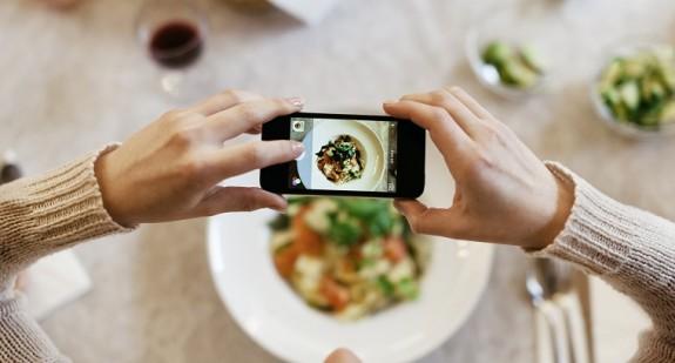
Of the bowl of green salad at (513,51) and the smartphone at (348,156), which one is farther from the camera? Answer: The bowl of green salad
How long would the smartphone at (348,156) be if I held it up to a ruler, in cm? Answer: 12 centimeters
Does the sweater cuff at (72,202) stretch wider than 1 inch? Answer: Yes
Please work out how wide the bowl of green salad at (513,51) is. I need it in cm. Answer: 9 centimeters
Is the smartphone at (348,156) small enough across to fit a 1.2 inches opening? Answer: No
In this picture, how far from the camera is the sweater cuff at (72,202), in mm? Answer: 752 millimeters
